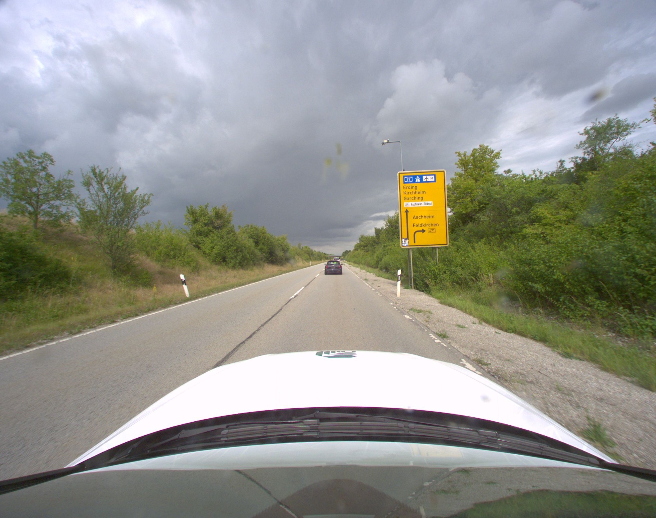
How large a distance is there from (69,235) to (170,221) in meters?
6.12

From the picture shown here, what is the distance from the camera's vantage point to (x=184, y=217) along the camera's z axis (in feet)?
79.6

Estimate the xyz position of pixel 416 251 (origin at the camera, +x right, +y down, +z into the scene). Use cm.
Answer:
(534, -39, 1568)

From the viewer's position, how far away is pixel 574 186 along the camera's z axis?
10.1 meters

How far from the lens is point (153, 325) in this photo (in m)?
5.70

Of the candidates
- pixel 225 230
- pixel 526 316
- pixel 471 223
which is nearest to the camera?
pixel 526 316

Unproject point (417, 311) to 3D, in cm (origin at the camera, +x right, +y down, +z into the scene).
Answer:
(246, 153, 708)

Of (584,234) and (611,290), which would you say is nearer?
(611,290)

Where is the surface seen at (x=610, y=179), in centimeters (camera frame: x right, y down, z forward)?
(865, -238, 765)

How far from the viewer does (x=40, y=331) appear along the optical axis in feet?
18.7

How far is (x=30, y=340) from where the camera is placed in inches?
189

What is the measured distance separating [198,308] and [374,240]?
46.5m

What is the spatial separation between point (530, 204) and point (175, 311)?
49.4 ft

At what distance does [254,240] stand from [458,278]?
101ft

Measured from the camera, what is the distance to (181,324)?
583cm

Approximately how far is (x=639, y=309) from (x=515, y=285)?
2.49 m

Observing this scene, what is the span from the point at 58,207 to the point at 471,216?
73.5 ft

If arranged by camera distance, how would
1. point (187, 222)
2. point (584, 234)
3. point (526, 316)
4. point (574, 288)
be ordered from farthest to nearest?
1. point (187, 222)
2. point (584, 234)
3. point (526, 316)
4. point (574, 288)

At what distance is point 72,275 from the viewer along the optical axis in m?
9.35

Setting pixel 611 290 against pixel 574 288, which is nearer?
pixel 611 290

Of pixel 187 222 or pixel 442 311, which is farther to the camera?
pixel 187 222

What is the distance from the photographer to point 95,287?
10222mm

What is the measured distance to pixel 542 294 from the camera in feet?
21.6
